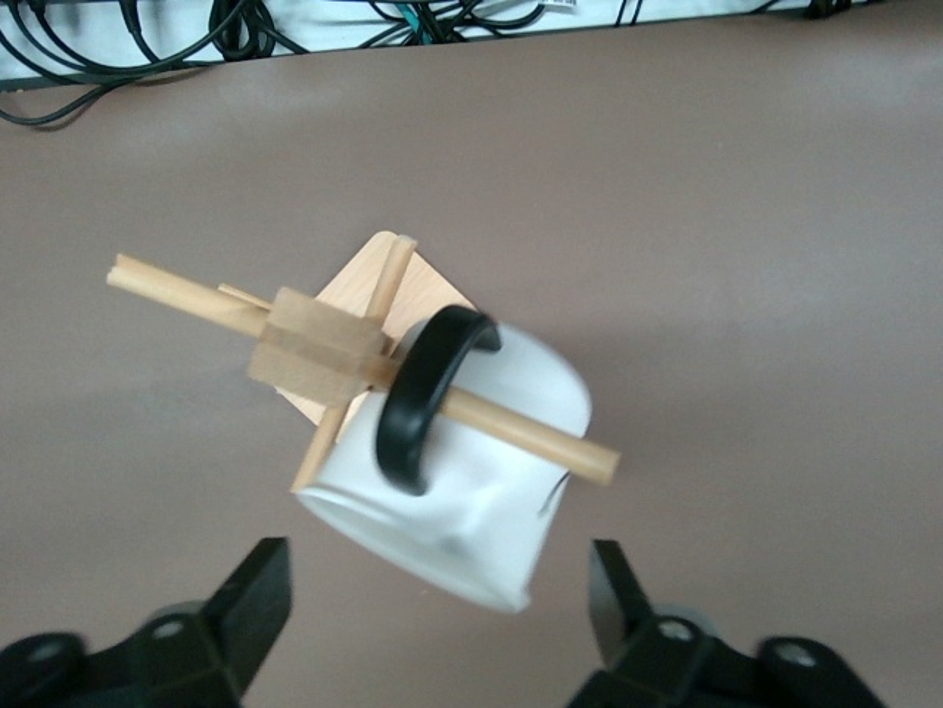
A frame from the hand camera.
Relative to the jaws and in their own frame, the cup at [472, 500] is 9 millimetres to the right, 13 millimetres up and 29 millimetres forward.
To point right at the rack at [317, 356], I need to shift 31 millimetres to the left and 64 millimetres up.
